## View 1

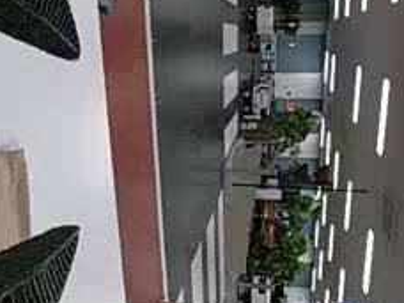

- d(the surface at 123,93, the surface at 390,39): 4.84 m
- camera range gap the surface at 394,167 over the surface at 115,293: 4.85 m
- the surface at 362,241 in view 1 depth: 7.41 m
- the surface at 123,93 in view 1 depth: 2.75 m
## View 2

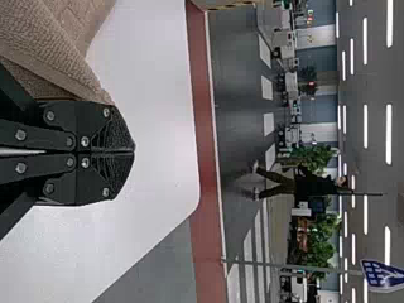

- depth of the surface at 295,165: 8.48 m
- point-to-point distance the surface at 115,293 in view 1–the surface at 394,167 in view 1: 5.68 m
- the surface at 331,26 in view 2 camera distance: 10.55 m
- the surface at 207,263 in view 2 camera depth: 3.03 m
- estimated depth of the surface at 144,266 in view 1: 3.32 m
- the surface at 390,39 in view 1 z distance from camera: 5.79 m
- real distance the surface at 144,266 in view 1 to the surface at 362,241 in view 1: 5.54 m
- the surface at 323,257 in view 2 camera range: 9.71 m
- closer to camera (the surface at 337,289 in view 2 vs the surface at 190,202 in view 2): the surface at 190,202 in view 2
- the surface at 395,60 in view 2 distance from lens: 4.97 m
